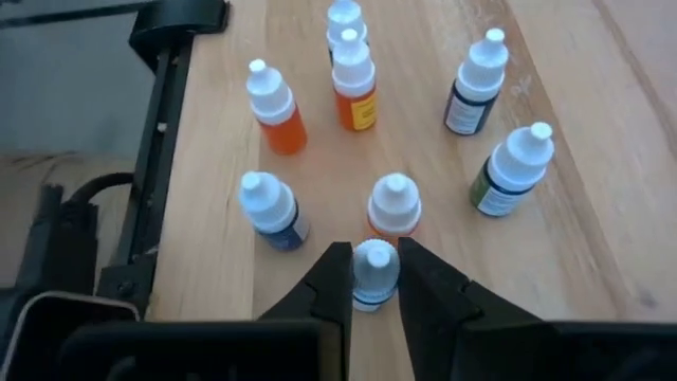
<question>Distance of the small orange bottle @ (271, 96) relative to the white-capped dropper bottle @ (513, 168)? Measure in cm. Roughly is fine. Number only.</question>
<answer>9</answer>
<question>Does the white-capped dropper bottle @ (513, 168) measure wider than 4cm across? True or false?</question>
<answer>false</answer>
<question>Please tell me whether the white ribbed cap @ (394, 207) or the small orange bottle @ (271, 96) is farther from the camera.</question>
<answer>small orange bottle</answer>
